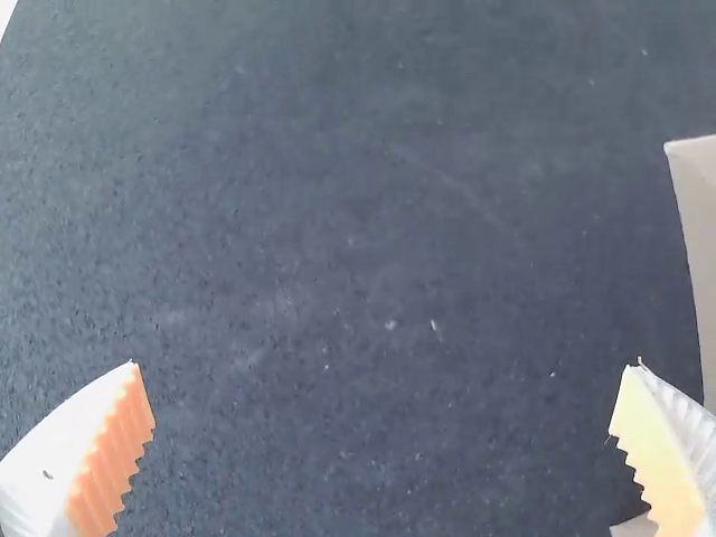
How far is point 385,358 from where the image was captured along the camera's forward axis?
28.4cm

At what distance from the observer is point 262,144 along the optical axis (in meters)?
0.332

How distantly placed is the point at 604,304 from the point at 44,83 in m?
0.399

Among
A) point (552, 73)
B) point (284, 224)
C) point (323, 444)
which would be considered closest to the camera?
point (323, 444)

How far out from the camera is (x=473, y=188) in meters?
0.320

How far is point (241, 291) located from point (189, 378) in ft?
0.166

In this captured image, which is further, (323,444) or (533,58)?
(533,58)

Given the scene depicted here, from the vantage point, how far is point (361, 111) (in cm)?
34.1

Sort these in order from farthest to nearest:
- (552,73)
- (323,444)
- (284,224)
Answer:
1. (552,73)
2. (284,224)
3. (323,444)

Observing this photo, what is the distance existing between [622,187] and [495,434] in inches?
6.14

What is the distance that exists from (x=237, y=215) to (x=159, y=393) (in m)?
0.102

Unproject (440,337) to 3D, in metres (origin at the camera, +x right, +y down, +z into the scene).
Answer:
(0.025, 0.027, 0.288)

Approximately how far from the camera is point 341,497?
0.851ft

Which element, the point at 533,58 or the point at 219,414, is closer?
the point at 219,414

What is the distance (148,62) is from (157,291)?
17.1 cm

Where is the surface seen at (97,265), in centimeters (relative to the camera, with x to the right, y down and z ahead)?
(-15.7, -0.8, 30.4)

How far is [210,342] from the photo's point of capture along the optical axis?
28.7 cm

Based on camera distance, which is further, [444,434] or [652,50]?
[652,50]

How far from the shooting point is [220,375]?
28.1cm

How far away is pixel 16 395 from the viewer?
0.274 metres

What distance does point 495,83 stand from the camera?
349mm

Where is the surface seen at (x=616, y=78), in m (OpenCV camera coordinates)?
(0.149, -0.129, 0.353)

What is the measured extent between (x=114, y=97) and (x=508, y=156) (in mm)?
251
